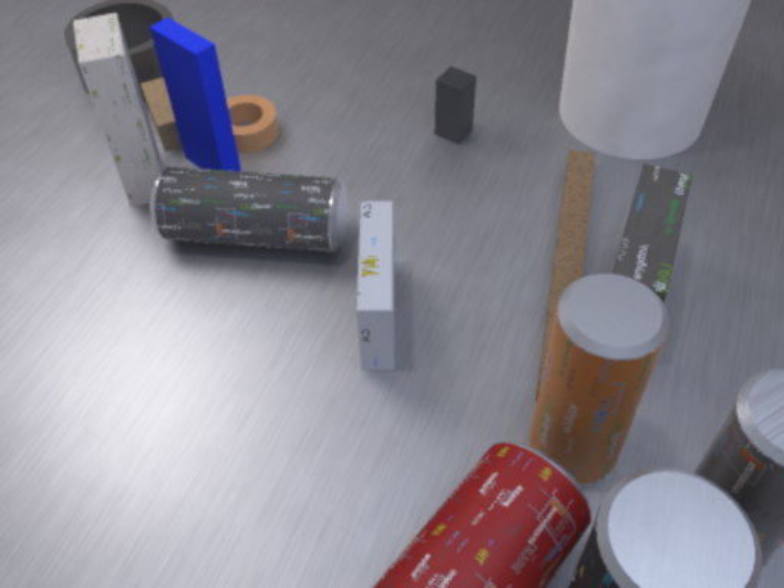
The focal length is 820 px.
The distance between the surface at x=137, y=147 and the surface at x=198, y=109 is 5.3 centimetres.
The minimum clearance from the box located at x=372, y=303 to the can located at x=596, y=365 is 9.6 centimetres.
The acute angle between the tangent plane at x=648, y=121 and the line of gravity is 2 degrees.
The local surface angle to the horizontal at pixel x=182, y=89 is 90 degrees.
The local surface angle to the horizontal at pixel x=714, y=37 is 88 degrees.
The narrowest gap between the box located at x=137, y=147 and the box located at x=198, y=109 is 1.9 centimetres.
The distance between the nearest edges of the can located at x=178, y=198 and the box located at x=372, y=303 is 1.8 centimetres.
